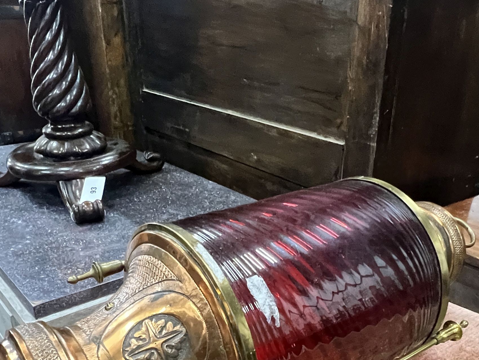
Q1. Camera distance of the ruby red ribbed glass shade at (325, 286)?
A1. It's about 26.5 in away.

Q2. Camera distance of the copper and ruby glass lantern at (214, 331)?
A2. It's about 23.8 in away.

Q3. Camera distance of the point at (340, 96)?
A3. It's about 41.8 in away.

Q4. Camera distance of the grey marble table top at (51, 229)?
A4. It's about 44.1 in away.

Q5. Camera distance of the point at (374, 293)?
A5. It's about 27.7 in away.

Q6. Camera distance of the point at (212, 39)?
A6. It's about 50.0 in away.

